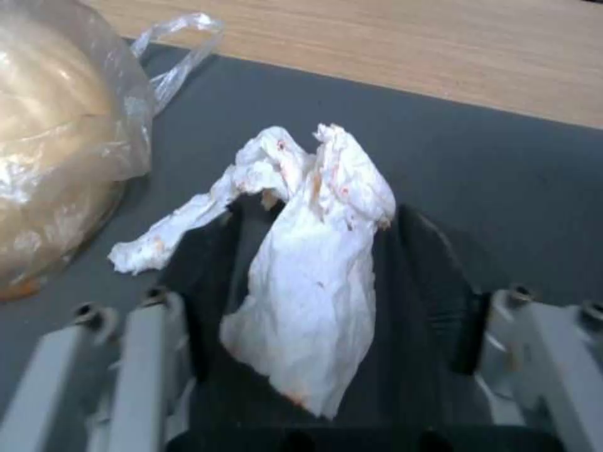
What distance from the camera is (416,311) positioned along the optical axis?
116 mm

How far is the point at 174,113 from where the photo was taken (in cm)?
16.3

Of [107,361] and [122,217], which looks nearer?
[107,361]

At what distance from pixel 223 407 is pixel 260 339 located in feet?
0.082

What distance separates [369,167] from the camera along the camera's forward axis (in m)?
0.112

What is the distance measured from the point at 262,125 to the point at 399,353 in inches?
4.34

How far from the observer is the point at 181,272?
86 millimetres

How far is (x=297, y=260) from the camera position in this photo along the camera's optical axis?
0.092m

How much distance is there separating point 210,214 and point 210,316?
0.042m

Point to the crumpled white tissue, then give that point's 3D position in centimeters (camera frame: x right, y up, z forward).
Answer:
(314, 251), at (0.3, -0.6, 9.3)

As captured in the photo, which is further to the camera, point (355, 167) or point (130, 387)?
point (355, 167)

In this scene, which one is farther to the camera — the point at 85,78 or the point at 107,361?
the point at 85,78

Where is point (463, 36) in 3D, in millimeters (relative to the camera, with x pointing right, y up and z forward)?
(139, 121, 263)

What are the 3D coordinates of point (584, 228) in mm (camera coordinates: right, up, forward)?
(137, -2, 148)

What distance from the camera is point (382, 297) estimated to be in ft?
0.403

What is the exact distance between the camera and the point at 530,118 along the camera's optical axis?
19.8 cm

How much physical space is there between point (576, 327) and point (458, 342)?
0.084 ft

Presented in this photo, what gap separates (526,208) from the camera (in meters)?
0.151
